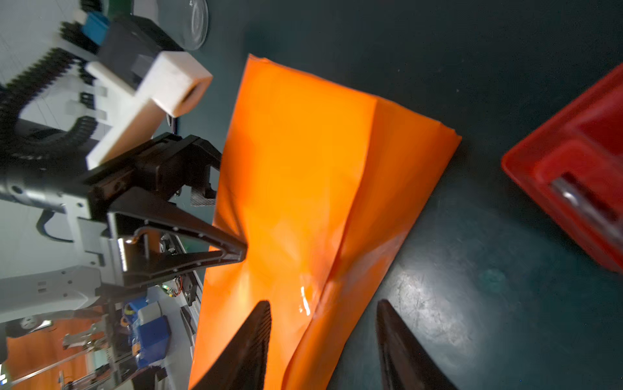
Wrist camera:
the wrapping paper at (x=302, y=152) from gripper fingertips (metres): 0.070
